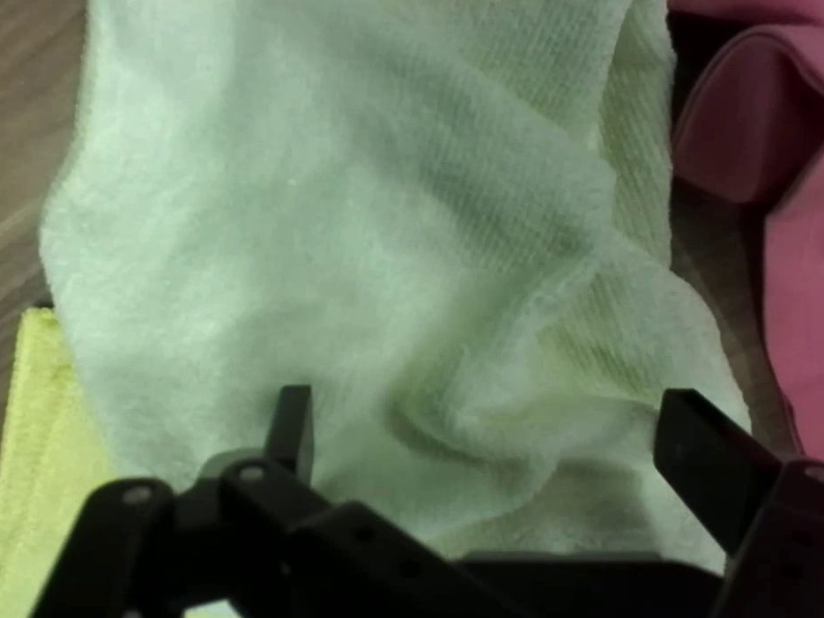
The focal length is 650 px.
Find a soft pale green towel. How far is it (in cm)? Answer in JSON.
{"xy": [328, 219], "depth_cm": 17.2}
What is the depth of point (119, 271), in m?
0.189
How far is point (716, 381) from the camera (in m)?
0.166
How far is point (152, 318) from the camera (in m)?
0.181
